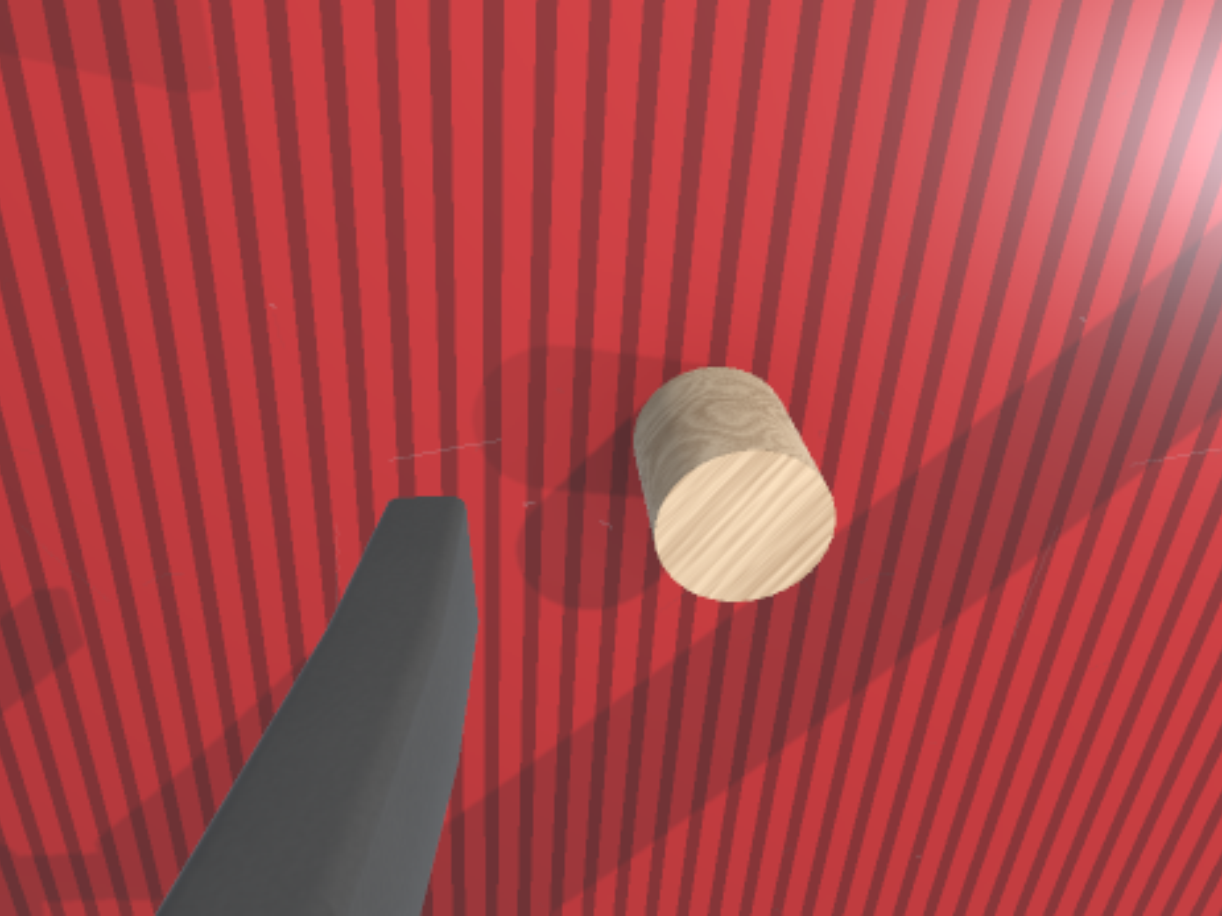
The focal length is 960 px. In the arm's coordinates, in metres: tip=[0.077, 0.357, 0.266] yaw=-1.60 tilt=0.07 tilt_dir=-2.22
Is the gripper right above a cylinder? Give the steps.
Cylinder: at (729, 487)
Going straight down, the gripper lands at: (663, 196)
Offset right in the picture ~ 0.010 m
Offset up in the picture ~ -0.065 m
Picture right, in the arm's axes = (cos(yaw), sin(yaw)) = (cos(-1.60), sin(-1.60)) = (-0.029, -1.000)
Picture up, in the arm's axes = (-sin(yaw), cos(yaw)) = (1.000, -0.029)
Move = offset right * picture right + offset up * picture up = 0.010 * (-0.029, -1.000) + (-0.065) * (1.000, -0.029) = (-0.065, -0.008) m
New position = tip + move = (0.077, 0.357) + (-0.065, -0.008) = (0.012, 0.349) m
Length of the move = sqrt((-0.065)**2 + (-0.008)**2) = 0.065 m
Lined up (within 0.02 m)? 0.065 >= 0.02, so no
